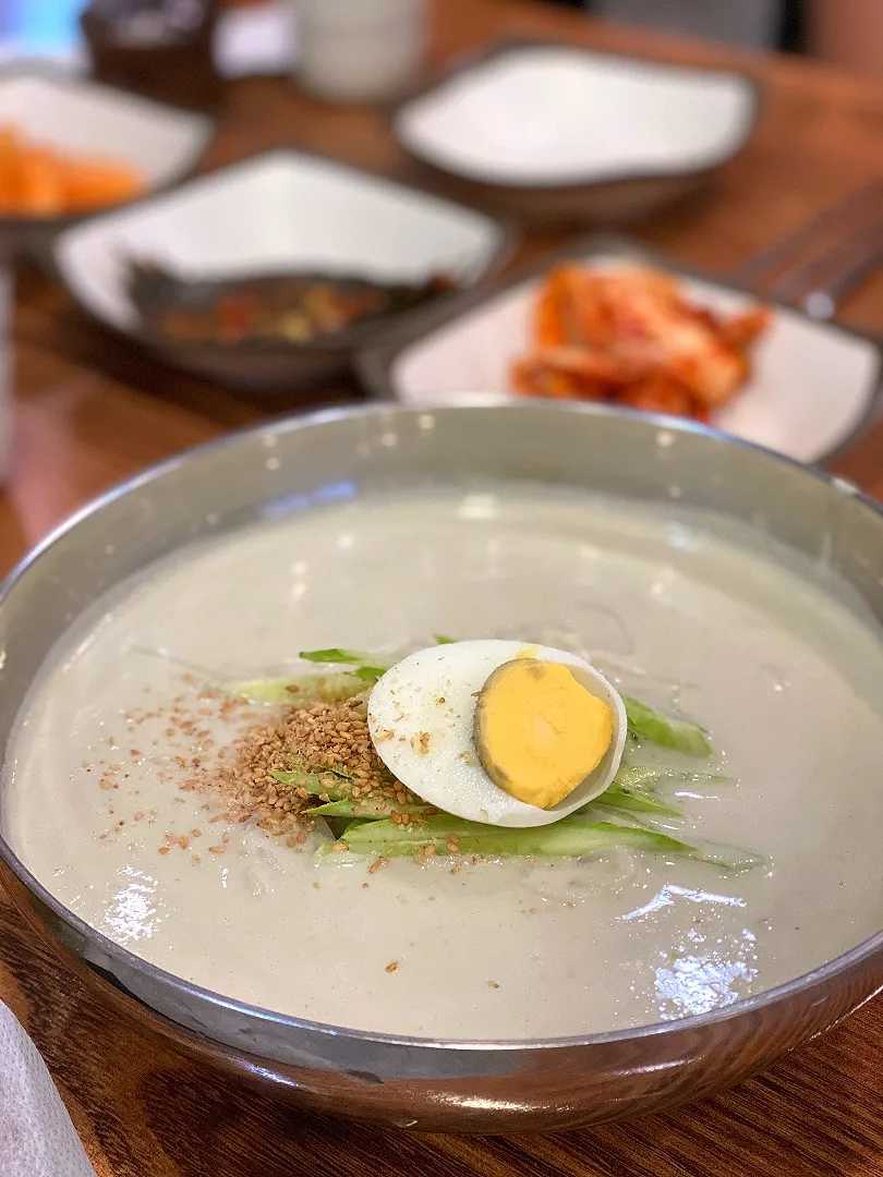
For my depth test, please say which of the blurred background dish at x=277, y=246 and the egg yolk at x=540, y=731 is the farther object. That would be the blurred background dish.
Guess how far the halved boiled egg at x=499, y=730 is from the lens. Close to 39.4 centimetres.
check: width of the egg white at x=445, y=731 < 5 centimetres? Yes.
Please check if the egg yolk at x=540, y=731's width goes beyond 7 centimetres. No.
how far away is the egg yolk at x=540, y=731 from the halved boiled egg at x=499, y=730 Around 0.8 centimetres, point to point.
